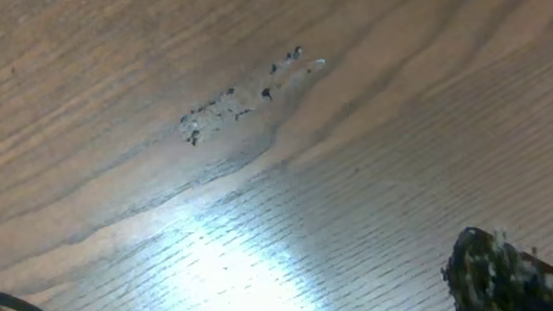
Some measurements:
Point column 296, row 154 has a depth from the camera of 24.4 centimetres.
The segment joining point column 87, row 7 and point column 4, row 296 has a length of 16.7 centimetres.
Point column 69, row 72 is at a depth of 21.4 centimetres.
Going straight from point column 69, row 72 to point column 104, row 111 covers 2.6 centimetres.
The camera is separated from point column 387, row 21 by 23.1 centimetres.
